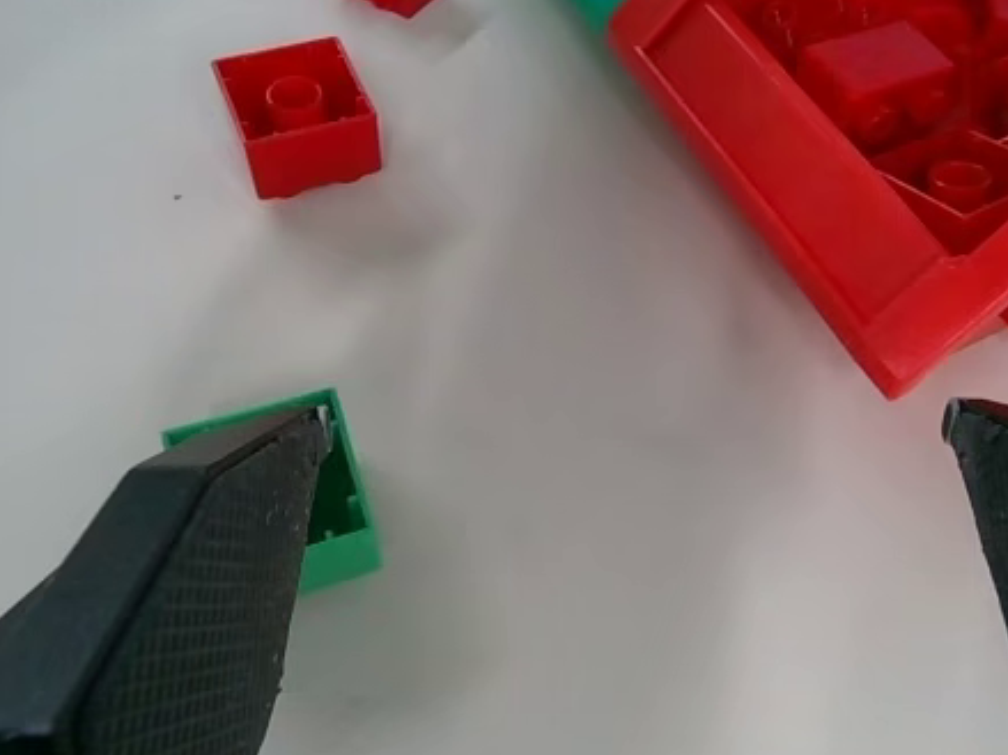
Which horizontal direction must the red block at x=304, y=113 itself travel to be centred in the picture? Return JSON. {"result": "right"}
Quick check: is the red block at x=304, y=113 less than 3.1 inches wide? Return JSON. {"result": true}
